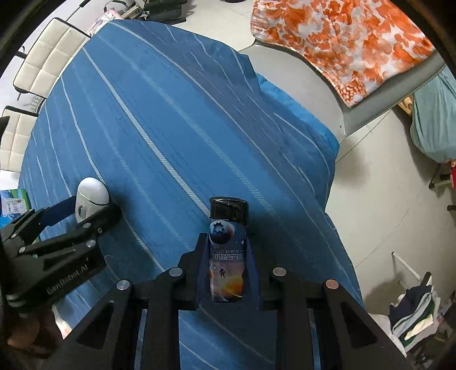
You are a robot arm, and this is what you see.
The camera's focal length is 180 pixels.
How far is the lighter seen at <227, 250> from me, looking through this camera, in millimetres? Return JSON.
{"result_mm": 102}
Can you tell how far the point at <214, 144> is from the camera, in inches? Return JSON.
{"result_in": 4.8}
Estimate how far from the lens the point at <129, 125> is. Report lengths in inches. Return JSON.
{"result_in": 5.3}
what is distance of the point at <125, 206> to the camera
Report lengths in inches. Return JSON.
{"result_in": 5.4}
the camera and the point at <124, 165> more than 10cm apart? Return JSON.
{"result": true}
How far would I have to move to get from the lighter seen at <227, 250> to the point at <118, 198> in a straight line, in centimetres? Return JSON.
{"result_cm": 11.0}
